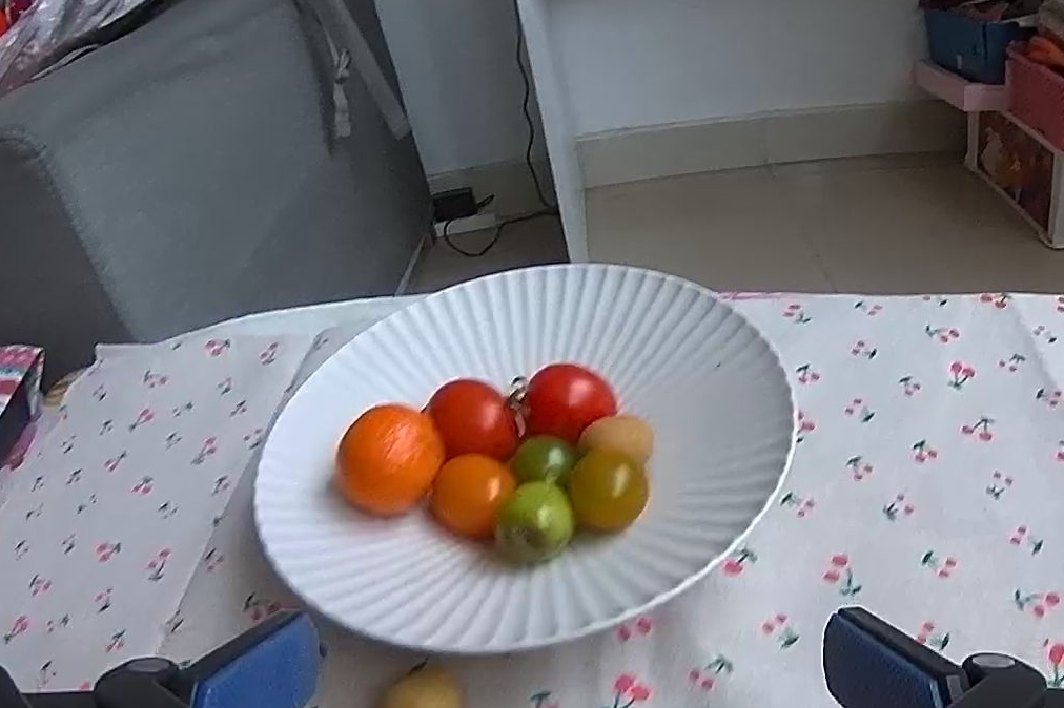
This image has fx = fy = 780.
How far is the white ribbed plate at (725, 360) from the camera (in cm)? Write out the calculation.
True span ≈ 20.5 cm
Edge pixels: (255, 520), (792, 400)
Span in pixels = √((792 - 255)² + (520 - 400)²) = 550 px
Depth = focal length × true span / span in pixels = 780 × 20.5 / 550 = 29.1 cm
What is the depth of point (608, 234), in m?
1.183
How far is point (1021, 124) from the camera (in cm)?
96.0
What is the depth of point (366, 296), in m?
0.916
